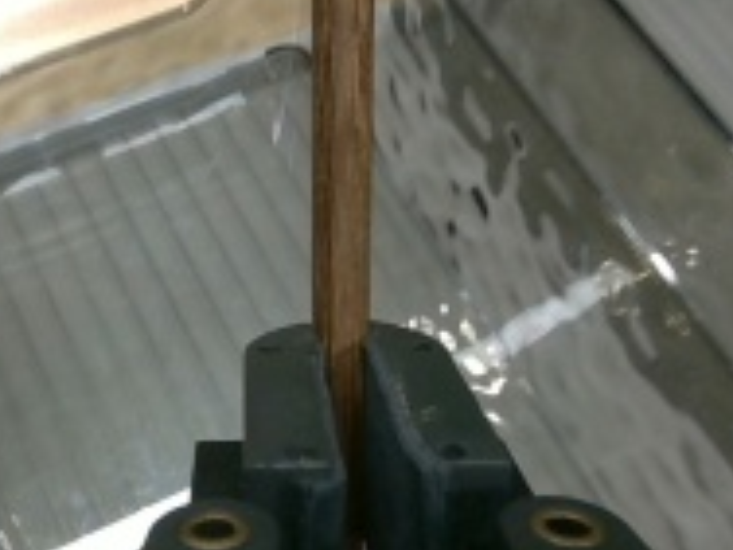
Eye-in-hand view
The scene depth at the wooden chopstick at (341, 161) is 87 millimeters.
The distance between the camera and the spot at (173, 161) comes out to 260 millimeters.
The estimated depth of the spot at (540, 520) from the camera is 70 millimeters.
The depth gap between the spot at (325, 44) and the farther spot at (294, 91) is 192 millimeters.
